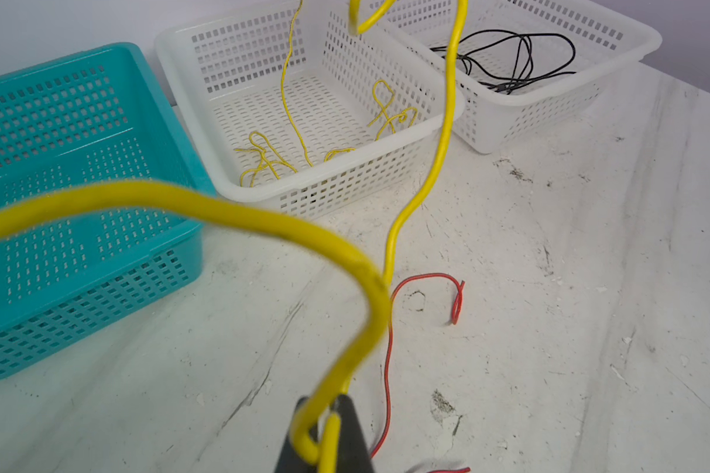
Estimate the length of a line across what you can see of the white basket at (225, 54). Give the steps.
Real span: about 26.3 cm
Opposite edges: (194, 142), (414, 55)
Span in the image = sqrt((414 - 194)^2 + (142 - 55)^2) = 237 px
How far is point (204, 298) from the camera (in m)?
0.385
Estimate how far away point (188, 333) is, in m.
0.363
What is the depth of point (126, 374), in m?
0.341
